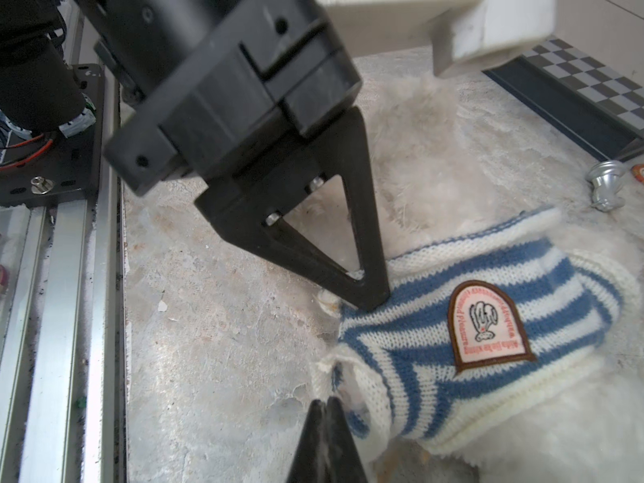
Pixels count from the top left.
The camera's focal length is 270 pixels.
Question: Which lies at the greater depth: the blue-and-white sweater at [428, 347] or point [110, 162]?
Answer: blue-and-white sweater at [428, 347]

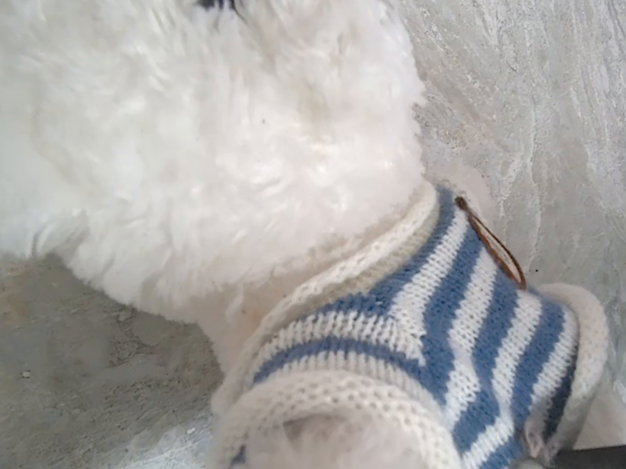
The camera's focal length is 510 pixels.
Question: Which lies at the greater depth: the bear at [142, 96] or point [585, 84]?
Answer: point [585, 84]

